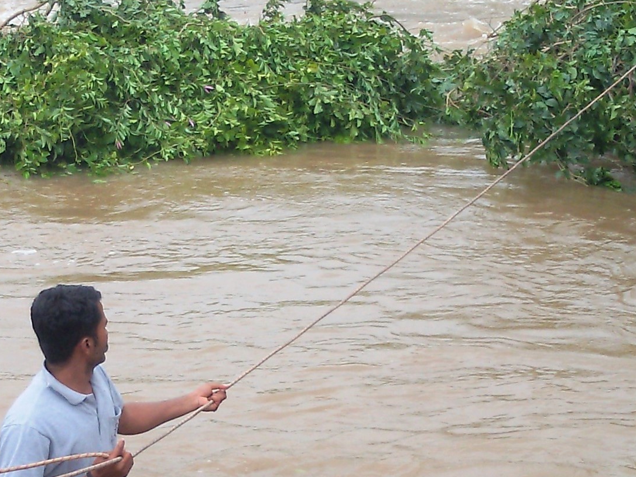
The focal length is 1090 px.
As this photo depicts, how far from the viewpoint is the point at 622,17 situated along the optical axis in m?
7.33

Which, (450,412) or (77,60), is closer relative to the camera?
(450,412)

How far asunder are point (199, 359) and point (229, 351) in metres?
0.16

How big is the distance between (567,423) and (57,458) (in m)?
2.22

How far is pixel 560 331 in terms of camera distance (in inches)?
213

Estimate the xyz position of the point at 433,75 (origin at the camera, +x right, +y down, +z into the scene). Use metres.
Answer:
(1.04, -1.47, 9.81)

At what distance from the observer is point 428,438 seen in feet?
14.6

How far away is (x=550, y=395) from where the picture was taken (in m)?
4.76

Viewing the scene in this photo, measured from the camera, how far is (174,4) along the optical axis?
10159mm

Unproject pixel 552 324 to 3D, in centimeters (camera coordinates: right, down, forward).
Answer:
(119, 44, 551)

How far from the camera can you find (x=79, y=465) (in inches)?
131

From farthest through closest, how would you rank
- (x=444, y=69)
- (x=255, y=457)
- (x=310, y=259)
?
1. (x=444, y=69)
2. (x=310, y=259)
3. (x=255, y=457)

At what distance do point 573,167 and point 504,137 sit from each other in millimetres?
677

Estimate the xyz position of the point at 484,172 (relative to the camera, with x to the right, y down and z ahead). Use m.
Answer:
(1.25, -0.50, 8.19)

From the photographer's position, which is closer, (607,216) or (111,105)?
(607,216)

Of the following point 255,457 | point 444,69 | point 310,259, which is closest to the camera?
point 255,457

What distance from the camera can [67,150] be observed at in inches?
346

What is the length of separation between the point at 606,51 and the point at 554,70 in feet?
1.25

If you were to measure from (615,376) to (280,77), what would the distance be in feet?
17.2

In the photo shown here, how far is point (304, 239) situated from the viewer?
696 cm

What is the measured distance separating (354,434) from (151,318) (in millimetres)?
1690

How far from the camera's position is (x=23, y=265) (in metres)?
6.71
